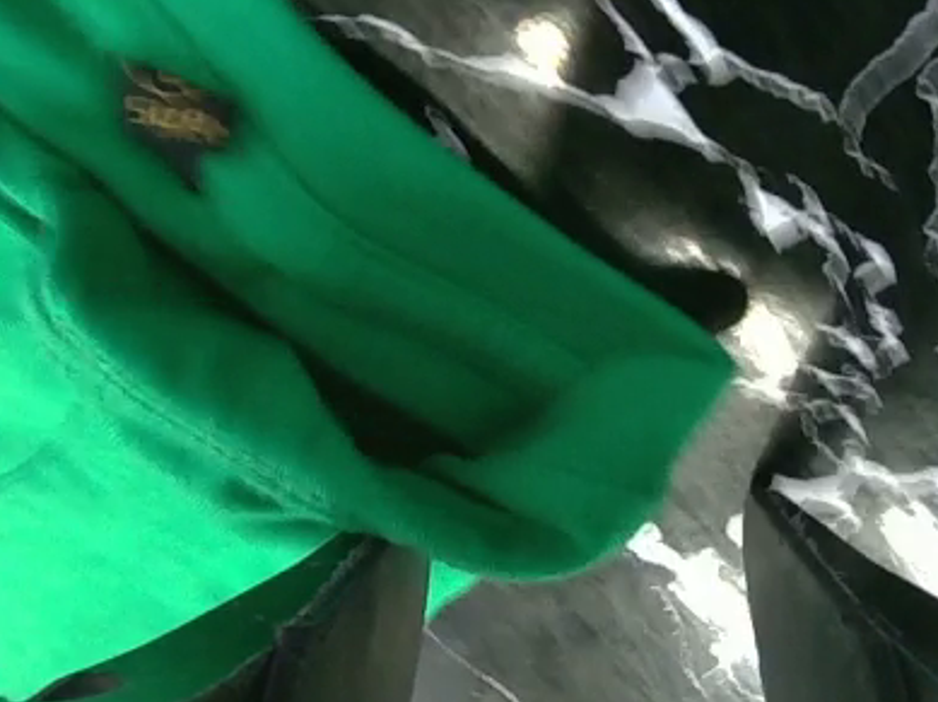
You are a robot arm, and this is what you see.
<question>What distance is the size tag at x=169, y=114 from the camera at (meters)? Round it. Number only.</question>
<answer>0.12</answer>
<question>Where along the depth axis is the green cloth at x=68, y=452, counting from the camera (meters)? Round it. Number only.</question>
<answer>0.18</answer>
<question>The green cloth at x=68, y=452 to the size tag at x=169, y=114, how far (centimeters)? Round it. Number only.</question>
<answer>9</answer>
